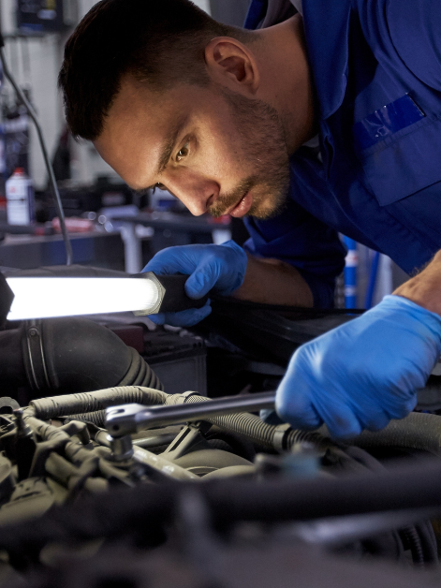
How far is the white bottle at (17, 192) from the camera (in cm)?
312.5
